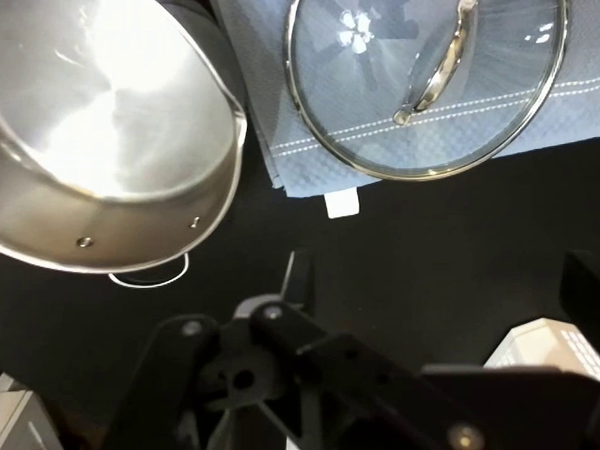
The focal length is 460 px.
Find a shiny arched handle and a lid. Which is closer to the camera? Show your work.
Shiny arched handle: pixel (445, 69), depth ≈ 37.3 cm
Lid: pixel (392, 79), depth ≈ 43.0 cm
Depths: 37.3 < 43.0
Closer to the camera: shiny arched handle
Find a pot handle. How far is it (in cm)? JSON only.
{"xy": [134, 286], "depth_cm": 55.1}
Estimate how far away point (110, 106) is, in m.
0.430
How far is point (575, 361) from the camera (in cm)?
59.1
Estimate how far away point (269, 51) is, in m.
0.404
